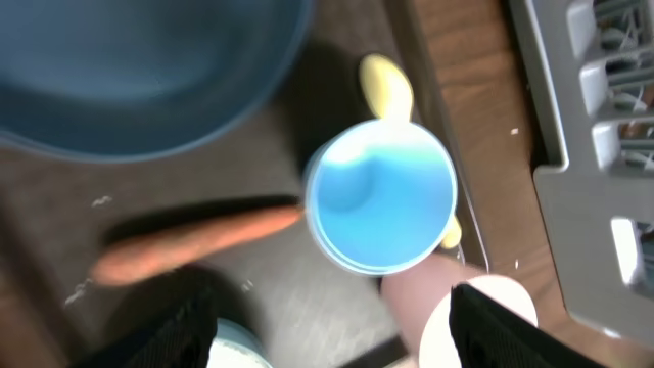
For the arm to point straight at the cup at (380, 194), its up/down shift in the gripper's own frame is 2.9 cm down.
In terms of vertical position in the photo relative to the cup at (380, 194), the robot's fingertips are further down.
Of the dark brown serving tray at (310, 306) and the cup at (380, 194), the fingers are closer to the cup.
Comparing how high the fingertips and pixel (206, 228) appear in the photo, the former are lower.
